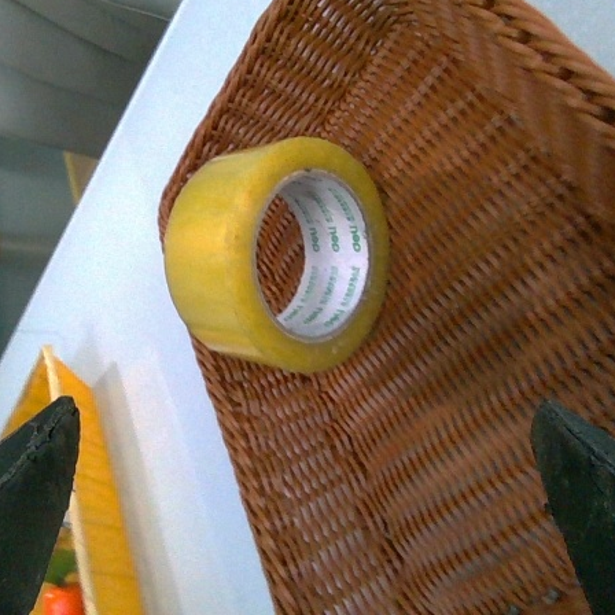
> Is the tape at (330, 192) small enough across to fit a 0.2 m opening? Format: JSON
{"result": true}
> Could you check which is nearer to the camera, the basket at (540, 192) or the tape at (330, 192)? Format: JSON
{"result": "basket"}
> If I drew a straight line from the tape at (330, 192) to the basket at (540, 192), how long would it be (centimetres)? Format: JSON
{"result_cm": 9.7}
